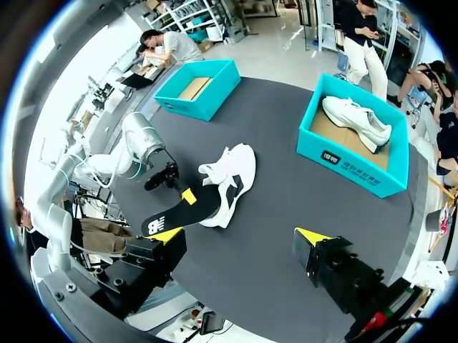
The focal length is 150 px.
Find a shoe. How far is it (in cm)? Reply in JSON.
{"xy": [232, 173], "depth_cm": 43.2}
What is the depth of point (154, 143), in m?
0.38
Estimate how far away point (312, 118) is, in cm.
45.9
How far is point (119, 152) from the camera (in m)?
0.39
